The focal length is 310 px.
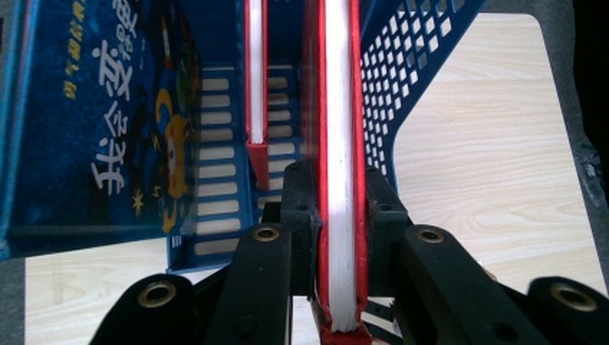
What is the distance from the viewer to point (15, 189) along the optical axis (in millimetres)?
104

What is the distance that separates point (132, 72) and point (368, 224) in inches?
7.19

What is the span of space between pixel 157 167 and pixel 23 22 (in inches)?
5.38

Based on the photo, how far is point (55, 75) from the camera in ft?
0.403

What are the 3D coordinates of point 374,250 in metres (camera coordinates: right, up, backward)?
(0.018, -0.020, -0.081)

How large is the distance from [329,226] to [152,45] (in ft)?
0.711

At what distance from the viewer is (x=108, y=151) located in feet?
0.539

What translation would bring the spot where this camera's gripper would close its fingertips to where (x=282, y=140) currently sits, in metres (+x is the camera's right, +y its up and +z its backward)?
(-0.039, 0.051, -0.314)

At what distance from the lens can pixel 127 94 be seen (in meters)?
0.186

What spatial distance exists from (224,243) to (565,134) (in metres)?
0.579

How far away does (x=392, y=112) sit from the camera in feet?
1.178

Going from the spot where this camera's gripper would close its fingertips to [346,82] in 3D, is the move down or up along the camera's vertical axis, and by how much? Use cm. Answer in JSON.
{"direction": "up", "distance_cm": 3.3}

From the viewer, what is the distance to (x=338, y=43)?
92mm

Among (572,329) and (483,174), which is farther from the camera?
(483,174)

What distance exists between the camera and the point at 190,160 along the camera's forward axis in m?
0.352

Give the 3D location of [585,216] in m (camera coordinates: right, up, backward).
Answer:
(0.459, -0.072, -0.504)

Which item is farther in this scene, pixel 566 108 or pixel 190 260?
pixel 566 108

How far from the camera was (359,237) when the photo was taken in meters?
0.082

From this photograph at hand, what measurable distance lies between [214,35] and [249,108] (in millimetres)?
237

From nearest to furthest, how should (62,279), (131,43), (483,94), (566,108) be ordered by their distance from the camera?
(131,43) < (62,279) < (483,94) < (566,108)

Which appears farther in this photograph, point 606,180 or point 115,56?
point 606,180

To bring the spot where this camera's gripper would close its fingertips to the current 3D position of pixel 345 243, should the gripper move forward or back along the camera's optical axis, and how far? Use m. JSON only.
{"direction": "back", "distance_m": 0.032}

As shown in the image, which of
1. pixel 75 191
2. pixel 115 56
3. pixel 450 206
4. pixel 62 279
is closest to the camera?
pixel 75 191

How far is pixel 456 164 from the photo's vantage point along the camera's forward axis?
475 mm

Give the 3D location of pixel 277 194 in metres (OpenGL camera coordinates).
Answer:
(-0.034, -0.030, -0.415)

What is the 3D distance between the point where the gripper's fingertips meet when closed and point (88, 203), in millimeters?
116

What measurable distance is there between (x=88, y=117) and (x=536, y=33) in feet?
2.260
